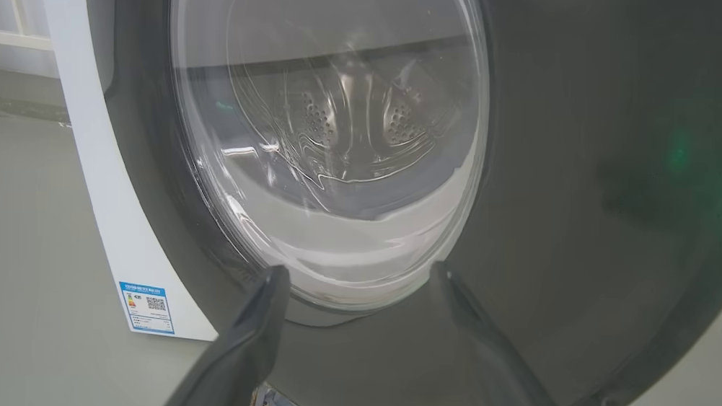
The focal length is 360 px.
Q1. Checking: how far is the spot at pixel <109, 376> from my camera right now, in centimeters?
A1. Close to 50.9 centimeters.

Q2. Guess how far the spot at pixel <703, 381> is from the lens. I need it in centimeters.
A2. Approximately 67.5 centimeters.

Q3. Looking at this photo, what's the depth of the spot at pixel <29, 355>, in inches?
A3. I'd estimate 20.2 inches.

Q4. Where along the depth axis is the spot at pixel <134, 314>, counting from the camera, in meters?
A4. Around 0.537 meters.

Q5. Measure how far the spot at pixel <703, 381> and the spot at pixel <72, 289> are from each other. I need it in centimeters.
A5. ~123.1 centimeters

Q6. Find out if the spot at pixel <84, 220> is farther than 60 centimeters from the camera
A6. yes

